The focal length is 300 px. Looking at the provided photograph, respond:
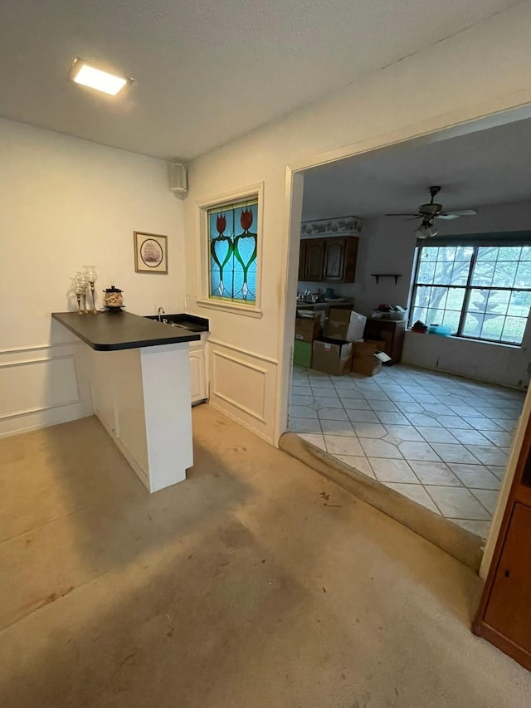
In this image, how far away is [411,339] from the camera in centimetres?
505

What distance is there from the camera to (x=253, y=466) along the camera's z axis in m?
2.33

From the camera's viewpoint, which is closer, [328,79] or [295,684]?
[295,684]

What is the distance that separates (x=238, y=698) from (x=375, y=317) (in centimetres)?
480

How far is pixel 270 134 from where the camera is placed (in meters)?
2.20

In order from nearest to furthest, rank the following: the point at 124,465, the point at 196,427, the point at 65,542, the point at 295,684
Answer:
the point at 295,684
the point at 65,542
the point at 124,465
the point at 196,427

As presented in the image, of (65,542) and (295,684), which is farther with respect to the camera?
(65,542)

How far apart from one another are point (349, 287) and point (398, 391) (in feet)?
8.59

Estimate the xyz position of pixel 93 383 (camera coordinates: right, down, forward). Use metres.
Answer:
(-1.62, 0.28, 2.88)

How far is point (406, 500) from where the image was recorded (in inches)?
75.0

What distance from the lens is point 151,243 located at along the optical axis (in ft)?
10.1

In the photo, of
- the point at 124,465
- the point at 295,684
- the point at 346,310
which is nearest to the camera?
the point at 295,684

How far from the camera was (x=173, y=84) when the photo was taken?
1768 mm

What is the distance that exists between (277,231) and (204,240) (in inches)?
44.7

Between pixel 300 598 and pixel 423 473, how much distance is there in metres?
1.33

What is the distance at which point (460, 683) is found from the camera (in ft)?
3.65

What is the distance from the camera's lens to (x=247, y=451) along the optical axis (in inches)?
99.2

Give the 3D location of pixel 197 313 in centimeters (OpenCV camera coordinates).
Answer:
(-74, -44, 332)

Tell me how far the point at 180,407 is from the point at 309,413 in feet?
5.03

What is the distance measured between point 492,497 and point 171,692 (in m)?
2.08

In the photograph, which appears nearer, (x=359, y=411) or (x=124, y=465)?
(x=124, y=465)

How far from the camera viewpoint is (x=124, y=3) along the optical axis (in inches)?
48.9

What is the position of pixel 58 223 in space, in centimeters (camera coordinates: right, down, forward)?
(-172, -109, 254)
